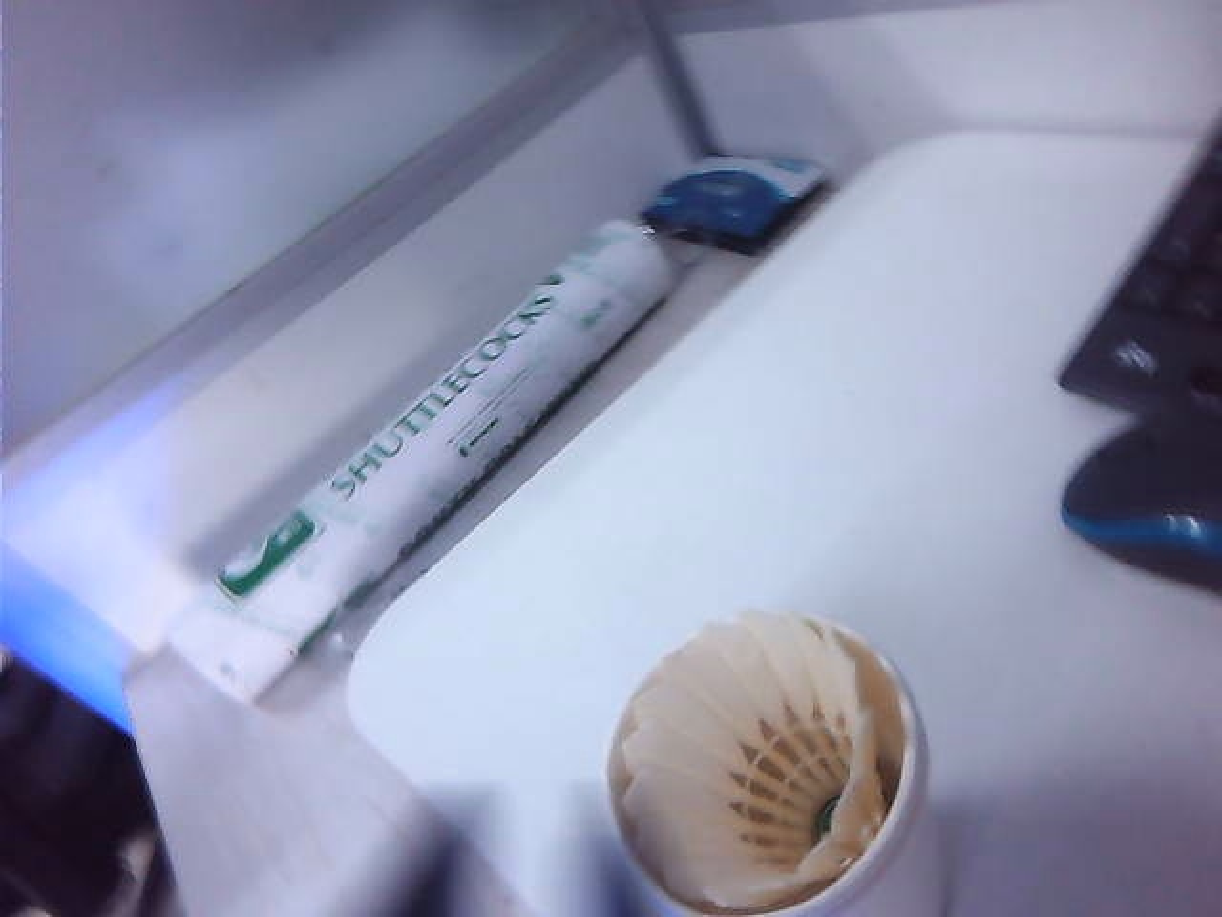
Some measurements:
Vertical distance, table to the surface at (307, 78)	17.4 centimeters
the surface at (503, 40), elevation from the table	12.4 centimeters
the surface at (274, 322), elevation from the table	7.3 centimeters
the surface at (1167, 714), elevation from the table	0.0 centimeters
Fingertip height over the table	18.8 centimeters
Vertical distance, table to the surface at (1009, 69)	3.4 centimeters
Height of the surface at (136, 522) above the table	2.8 centimeters
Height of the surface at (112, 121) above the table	21.3 centimeters
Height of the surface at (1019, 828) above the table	0.0 centimeters
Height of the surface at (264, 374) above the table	5.0 centimeters
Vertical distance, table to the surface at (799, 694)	8.4 centimeters
